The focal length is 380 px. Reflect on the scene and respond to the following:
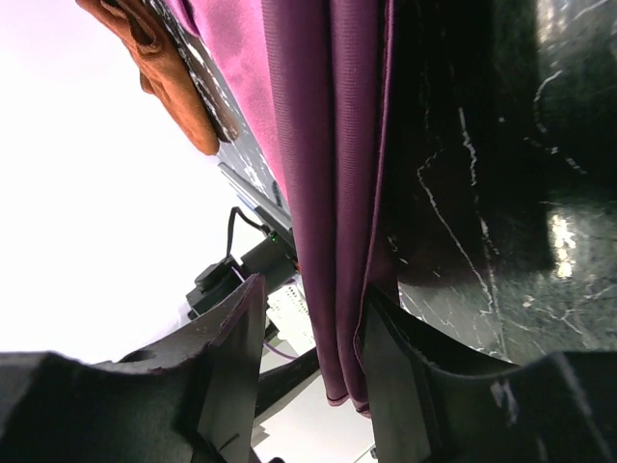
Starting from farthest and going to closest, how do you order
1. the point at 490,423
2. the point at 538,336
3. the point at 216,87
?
the point at 216,87
the point at 538,336
the point at 490,423

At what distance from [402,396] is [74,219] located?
73.2 cm

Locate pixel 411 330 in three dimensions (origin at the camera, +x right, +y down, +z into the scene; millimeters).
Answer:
(23, 22, 89)

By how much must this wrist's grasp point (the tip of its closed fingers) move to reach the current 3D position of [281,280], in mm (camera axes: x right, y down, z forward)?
(-38, 38, 341)

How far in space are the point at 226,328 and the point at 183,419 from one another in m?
0.032

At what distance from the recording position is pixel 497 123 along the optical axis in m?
0.087

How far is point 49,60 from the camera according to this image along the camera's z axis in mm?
556

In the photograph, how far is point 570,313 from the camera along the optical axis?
10.7 centimetres

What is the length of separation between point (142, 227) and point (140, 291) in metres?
0.143

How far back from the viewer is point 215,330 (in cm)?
9.0

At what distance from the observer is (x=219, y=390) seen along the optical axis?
0.268 feet

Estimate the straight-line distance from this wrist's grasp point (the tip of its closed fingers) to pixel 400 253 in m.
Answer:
0.063

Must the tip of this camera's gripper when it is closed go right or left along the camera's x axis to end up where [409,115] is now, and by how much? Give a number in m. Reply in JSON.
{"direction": "right", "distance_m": 0.031}

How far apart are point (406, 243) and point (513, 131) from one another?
97 millimetres

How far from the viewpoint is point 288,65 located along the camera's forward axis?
89 mm

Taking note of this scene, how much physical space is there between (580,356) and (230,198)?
0.777 meters

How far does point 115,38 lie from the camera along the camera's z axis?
580 mm

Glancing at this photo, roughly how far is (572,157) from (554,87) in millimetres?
15

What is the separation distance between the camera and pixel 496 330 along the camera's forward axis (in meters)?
0.155

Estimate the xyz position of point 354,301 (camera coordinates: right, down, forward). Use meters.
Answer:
(0.014, 0.023, 0.130)

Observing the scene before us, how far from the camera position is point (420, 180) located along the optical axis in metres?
0.131

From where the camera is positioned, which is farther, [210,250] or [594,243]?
[210,250]

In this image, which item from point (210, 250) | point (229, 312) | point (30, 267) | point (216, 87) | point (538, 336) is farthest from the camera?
point (210, 250)

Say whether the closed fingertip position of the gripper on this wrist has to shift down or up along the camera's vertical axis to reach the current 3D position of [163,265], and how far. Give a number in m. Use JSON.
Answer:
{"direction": "down", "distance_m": 0.042}

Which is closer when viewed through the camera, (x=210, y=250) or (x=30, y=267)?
(x=30, y=267)

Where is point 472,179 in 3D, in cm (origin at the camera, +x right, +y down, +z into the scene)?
(4.6, -1.6, 10.7)

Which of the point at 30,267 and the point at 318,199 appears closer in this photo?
the point at 318,199
